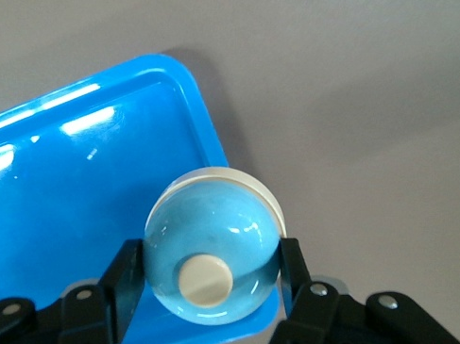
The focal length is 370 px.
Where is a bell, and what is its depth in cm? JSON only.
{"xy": [208, 257], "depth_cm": 12.7}
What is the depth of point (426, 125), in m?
0.316
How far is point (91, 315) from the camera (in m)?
0.102
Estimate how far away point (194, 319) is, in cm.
13.9
